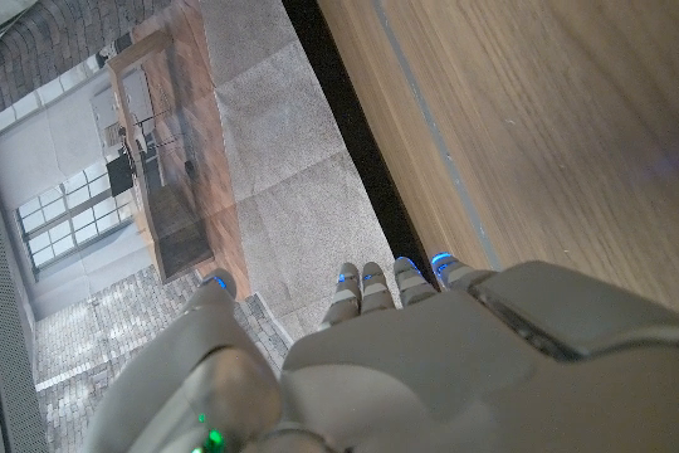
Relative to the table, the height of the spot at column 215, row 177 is 31.9 cm.
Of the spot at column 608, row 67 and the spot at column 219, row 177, the spot at column 219, row 177 is higher.
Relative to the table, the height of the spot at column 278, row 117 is 15.9 cm.
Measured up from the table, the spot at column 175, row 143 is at 38.3 cm.
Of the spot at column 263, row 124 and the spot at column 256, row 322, the spot at column 256, row 322 is higher.
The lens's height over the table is 12.7 cm.
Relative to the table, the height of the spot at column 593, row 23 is 0.0 cm.
